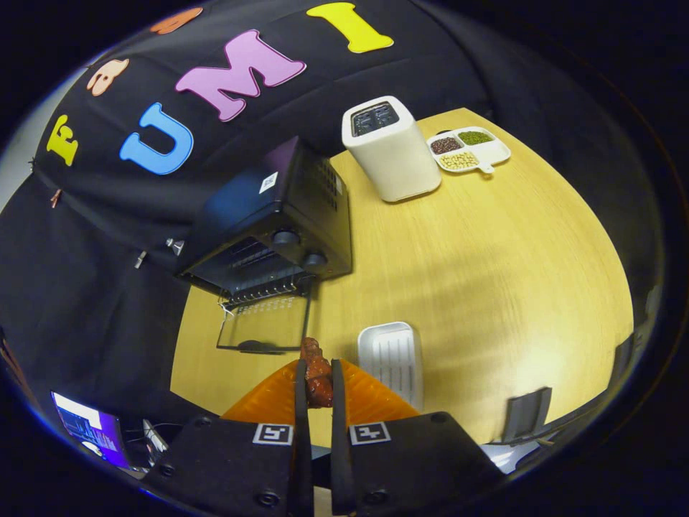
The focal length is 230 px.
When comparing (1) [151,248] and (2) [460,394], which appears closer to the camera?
(2) [460,394]

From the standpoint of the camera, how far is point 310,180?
34.6 centimetres

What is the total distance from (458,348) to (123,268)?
4.426 ft

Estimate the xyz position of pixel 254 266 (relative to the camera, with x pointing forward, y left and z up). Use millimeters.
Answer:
(499, 201, -18)

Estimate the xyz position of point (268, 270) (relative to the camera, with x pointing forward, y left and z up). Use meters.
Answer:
(0.467, 0.156, -0.028)

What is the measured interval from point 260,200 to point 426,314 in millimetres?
280

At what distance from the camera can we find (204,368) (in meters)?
0.474

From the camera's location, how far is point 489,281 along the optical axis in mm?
268

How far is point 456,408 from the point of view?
0.195m

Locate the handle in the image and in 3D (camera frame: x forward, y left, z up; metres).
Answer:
(256, 347), at (0.363, 0.151, -0.180)

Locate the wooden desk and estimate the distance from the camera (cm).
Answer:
[497, 287], 25.7 cm

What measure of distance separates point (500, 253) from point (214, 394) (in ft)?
2.137

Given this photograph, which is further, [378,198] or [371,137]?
[378,198]

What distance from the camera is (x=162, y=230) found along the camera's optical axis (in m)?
0.854

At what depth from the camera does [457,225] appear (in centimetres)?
33.8

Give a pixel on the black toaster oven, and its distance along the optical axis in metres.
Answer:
(273, 222), 0.272 metres

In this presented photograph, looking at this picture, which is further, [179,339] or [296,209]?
[179,339]

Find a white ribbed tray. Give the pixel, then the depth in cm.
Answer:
(392, 359), 26.0 cm

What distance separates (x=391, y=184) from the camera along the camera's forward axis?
14.80 inches

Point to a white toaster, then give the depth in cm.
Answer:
[389,147], 30.4 cm

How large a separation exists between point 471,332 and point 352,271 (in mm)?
225

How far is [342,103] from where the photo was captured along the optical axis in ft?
1.908

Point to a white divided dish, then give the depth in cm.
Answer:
[469,148], 37.0 cm
